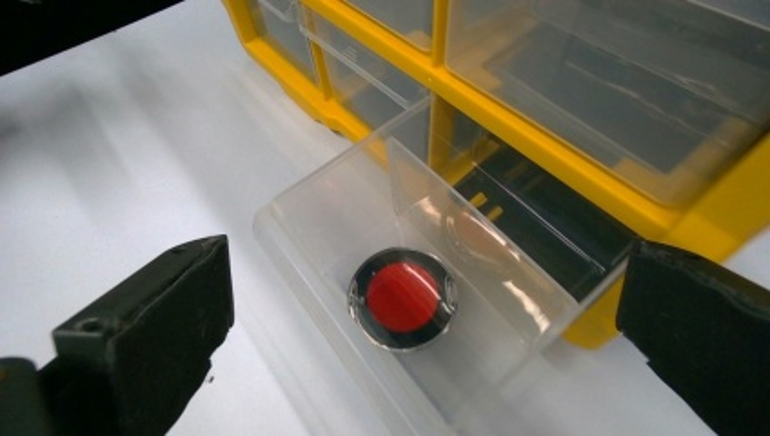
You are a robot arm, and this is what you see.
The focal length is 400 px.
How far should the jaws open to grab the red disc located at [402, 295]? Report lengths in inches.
1.6
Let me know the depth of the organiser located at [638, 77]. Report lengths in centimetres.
12.2
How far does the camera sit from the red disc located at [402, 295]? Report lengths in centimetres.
22.2
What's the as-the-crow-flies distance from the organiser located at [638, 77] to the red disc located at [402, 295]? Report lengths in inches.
5.9
